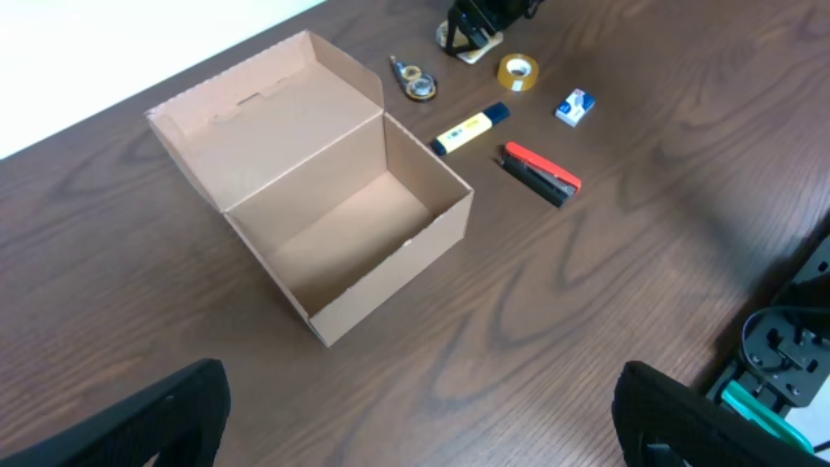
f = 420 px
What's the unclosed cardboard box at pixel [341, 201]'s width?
About 19.2 centimeters, judging by the image.
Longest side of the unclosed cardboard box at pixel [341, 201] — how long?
around 29.5 centimeters
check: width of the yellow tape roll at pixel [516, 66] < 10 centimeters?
Yes.
